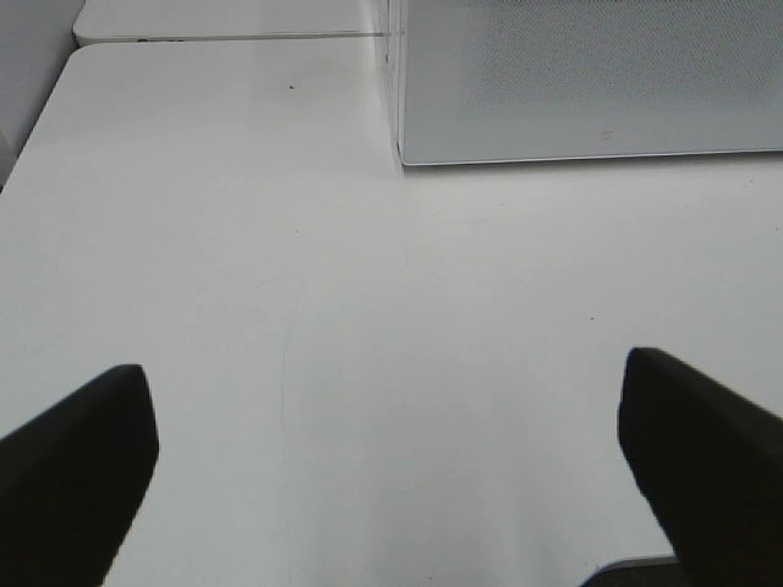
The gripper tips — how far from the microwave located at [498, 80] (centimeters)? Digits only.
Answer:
40.8
